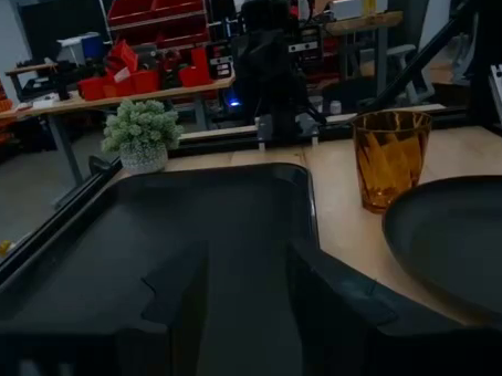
> Compared with the jaws, is the tray near (x=140, y=247) on the left or the right?
left
> Moving forward 41 centimetres along where it's aimed, does the hand stay short of the tray near (x=140, y=247)?
No
